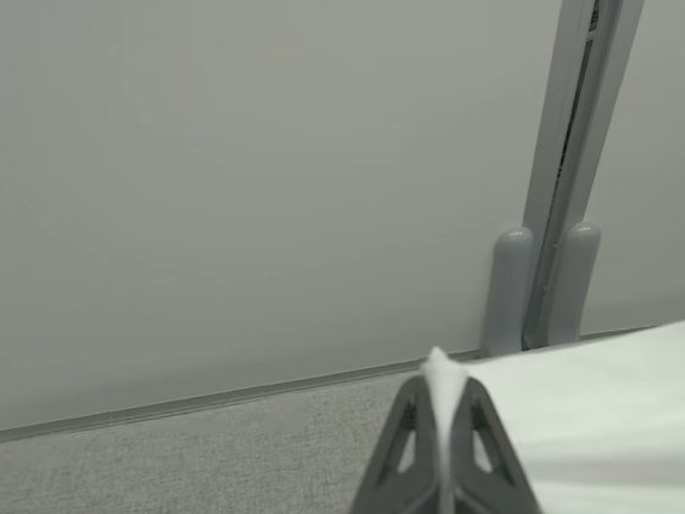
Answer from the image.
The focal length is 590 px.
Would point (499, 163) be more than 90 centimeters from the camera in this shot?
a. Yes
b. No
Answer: b
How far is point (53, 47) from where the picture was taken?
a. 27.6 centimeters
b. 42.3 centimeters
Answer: b
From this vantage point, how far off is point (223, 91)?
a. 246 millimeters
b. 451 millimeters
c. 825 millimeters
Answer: b
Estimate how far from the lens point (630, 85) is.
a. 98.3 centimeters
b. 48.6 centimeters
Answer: b
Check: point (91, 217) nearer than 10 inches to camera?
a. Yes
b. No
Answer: b
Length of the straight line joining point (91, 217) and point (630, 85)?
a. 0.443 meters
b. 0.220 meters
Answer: a
